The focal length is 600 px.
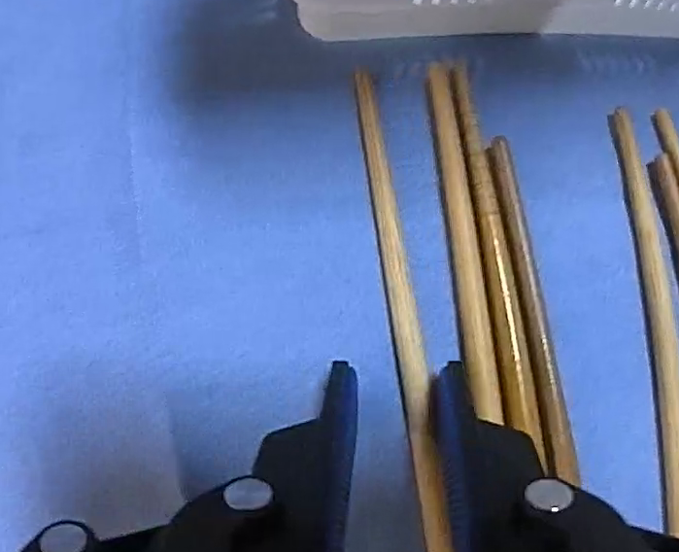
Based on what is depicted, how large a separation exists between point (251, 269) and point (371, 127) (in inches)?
1.83

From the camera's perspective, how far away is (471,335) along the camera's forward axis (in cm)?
13.3

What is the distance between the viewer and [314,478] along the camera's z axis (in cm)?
9.2

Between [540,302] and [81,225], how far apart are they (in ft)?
0.380

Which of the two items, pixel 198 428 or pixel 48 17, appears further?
pixel 48 17

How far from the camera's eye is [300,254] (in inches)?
5.57

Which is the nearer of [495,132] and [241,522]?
[241,522]

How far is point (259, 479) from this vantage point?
0.292 feet

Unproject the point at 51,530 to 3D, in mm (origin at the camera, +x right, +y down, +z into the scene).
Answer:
(-42, 37, 74)

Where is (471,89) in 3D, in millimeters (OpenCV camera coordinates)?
(35, -49, 150)

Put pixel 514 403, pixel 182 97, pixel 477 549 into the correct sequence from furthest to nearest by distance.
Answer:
pixel 182 97 > pixel 514 403 > pixel 477 549

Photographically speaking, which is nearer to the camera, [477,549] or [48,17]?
[477,549]

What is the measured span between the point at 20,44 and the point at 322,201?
0.109 m

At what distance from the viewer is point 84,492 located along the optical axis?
0.130 metres

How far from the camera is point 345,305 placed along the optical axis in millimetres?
139

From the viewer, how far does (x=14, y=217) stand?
144mm

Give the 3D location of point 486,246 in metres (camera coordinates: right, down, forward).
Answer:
(0.035, -0.007, 0.138)

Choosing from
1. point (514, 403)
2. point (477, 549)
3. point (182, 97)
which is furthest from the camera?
point (182, 97)

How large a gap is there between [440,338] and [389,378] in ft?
0.050

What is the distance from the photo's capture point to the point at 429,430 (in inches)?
5.13

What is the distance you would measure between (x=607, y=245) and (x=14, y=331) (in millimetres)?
154

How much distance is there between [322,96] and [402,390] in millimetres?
76

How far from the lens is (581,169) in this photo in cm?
14.6
